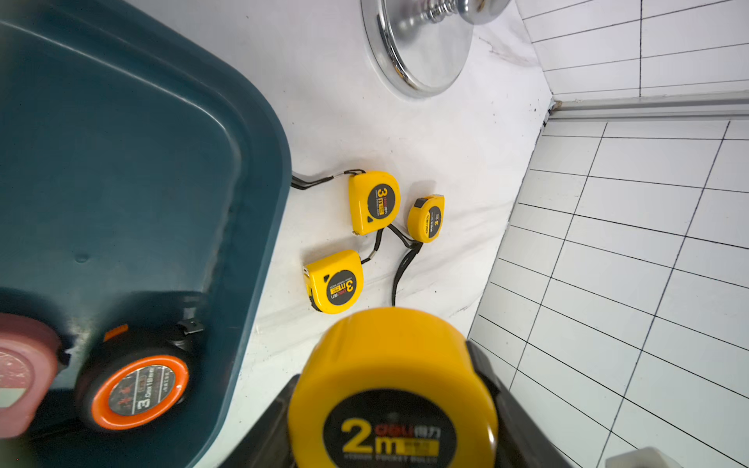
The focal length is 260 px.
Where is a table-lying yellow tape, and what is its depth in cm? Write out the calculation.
Location: (375, 203)
Endpoints: (371, 171), (379, 229)
Apparent span = √((379 − 371)² + (229 − 171)²) = 59 px
Physical span ≈ 5.7 cm
Distance from the camera = focal length × physical span ÷ apparent span = 260 × 5.7 ÷ 59 = 25.1 cm
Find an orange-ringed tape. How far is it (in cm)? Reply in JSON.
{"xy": [138, 389], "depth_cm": 16.0}
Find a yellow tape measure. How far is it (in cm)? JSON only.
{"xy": [393, 389], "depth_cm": 6.0}
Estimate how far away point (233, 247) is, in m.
0.192
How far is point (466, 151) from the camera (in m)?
0.400
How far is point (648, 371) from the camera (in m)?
0.443
